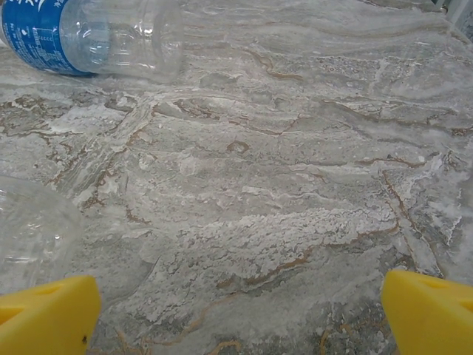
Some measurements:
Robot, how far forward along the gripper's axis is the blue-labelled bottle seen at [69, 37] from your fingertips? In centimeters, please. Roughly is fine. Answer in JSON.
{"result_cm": 16}

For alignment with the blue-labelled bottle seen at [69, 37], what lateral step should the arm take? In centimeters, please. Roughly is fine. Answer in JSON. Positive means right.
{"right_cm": -12}

